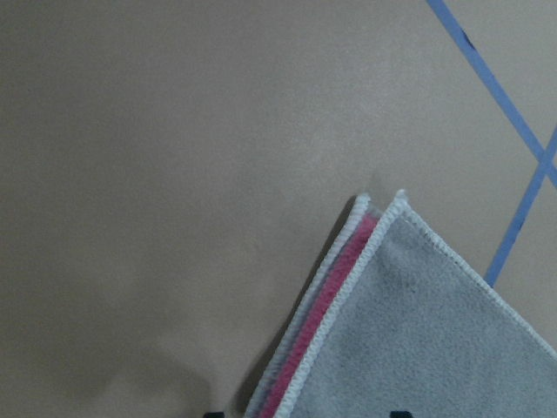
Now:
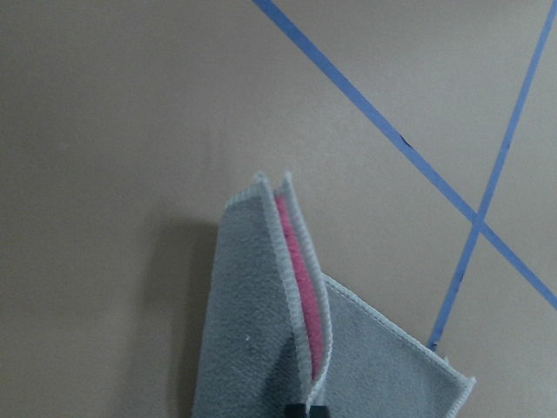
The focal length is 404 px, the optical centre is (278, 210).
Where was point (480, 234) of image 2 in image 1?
[546, 177]
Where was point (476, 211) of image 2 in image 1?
[544, 147]
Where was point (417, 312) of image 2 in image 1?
[465, 258]
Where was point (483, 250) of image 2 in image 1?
[547, 196]
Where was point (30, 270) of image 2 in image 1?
out of view
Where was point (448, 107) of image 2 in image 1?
[524, 13]
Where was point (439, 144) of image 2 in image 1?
[508, 57]
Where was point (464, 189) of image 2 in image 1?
[533, 118]
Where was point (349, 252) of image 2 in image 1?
[388, 167]
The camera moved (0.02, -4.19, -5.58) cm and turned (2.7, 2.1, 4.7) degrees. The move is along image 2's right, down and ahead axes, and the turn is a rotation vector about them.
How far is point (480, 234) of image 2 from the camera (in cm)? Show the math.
Same point in image 1: (546, 177)
Lens distortion: small
Without the rotation = (546, 177) rotated by (-2.7, -2.1, -4.7) degrees = (521, 176)
Shift in y = 176 - 234 = -58 px
Pixels from centre = 176 - 210 = -34 px
Depth = (focal length * move down - pixels from centre * move ahead) / shift = (404 * (-4.19) - (-34) * (-5.58)) / (-58) = (-1692.76 - 189.72) / (-58) = -1882.48 / (-58) = 32.5 cm
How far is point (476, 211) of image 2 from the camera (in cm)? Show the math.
Same point in image 1: (544, 147)
Lens distortion: small
Without the rotation = (544, 147) rotated by (-2.7, -2.1, -4.7) degrees = (516, 147)
Shift in y = 147 - 211 = -64 px
Pixels from centre = 147 - 210 = -63 px
Depth = (focal length * move down - pixels from centre * move ahead) / shift = (404 * (-4.19) - (-63) * (-5.58)) / (-64) = (-1692.76 - 351.54) / (-64) = -2044.3 / (-64) = 31.9 cm
